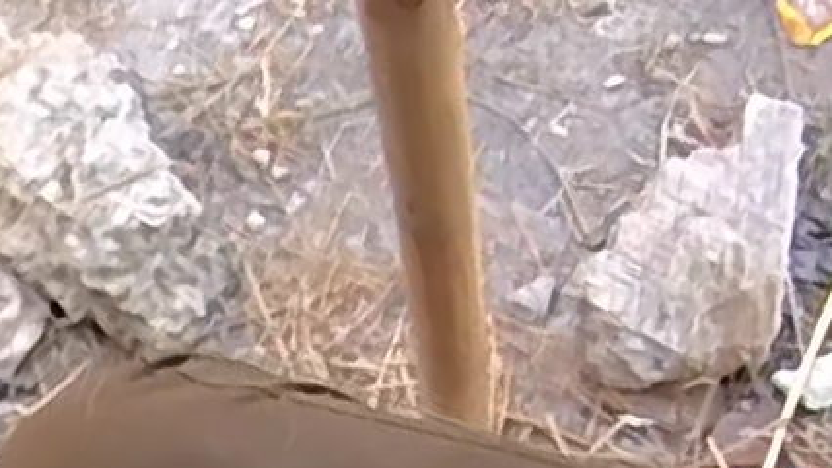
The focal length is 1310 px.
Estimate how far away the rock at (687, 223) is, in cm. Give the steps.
Edges: (754, 93), (754, 367)
True size: about 20.3 cm
Apparent size = 367 - 93 = 274 px
Depth = focal length * true size / apparent size = 1310 * 20.3 / 274 = 97.1 cm
